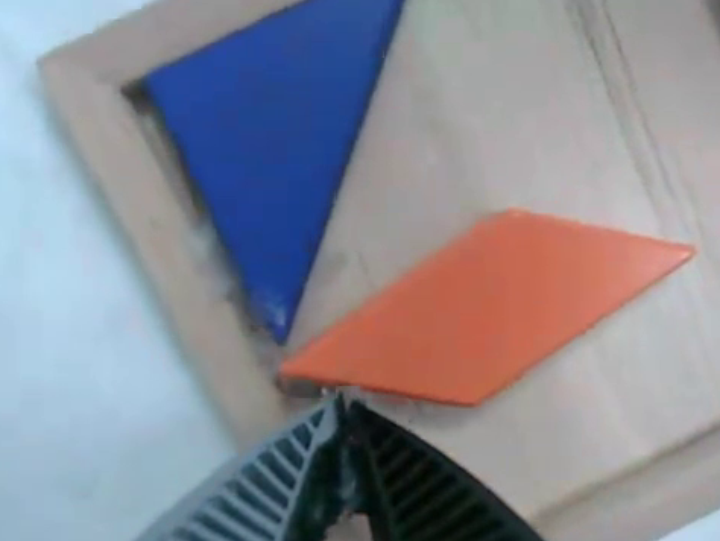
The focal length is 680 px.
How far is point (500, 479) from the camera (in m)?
0.140
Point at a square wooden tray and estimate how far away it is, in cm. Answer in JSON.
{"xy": [94, 129], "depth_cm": 12.7}
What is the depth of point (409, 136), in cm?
13.3
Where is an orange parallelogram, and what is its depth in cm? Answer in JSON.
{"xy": [485, 306], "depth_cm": 13.3}
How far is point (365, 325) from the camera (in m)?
0.133
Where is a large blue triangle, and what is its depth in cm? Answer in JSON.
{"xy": [280, 120], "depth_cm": 12.7}
